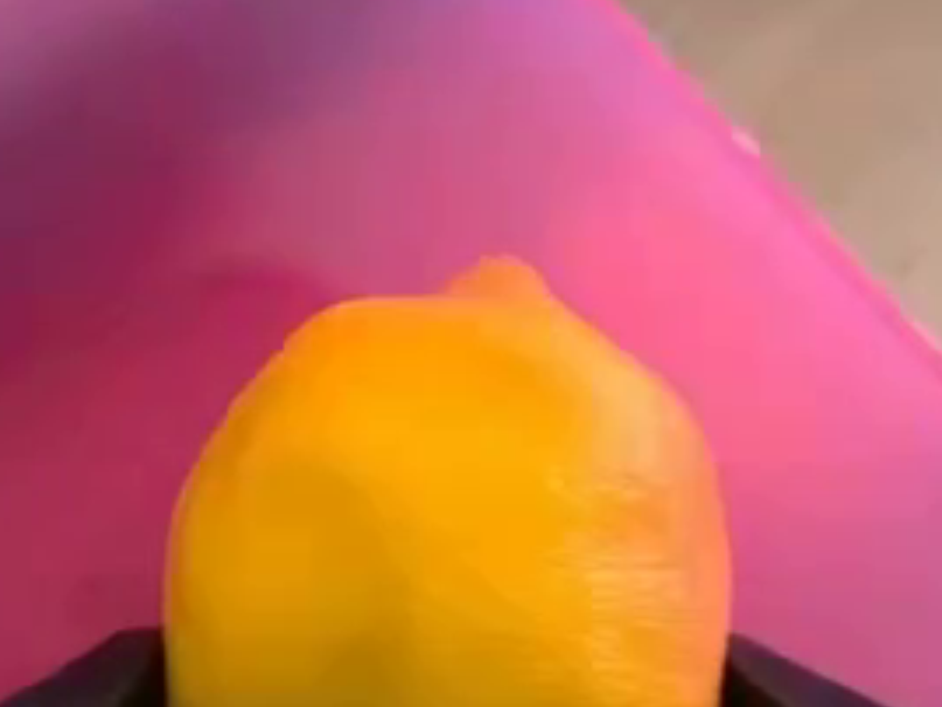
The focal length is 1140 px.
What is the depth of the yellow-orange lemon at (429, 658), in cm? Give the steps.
Actual span ≈ 4.5 cm
Edge pixels: (166, 658), (723, 658)
Span in the image = 723 − 166 = 557 px
Distance from the camera = focal length × actual span / span in the image = 1140 × 4.5 / 557 = 9.2 cm
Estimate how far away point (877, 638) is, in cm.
14.9
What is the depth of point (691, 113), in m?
0.17
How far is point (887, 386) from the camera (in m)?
0.16
